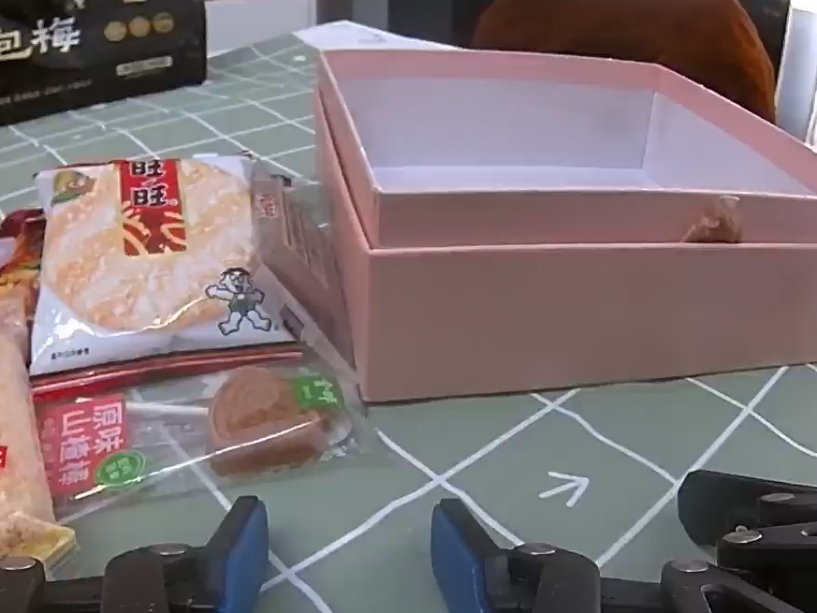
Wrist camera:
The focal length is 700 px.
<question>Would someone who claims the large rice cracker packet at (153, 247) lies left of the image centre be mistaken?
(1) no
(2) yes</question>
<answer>(1)</answer>
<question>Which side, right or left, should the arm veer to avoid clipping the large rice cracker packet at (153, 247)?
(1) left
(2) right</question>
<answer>(2)</answer>
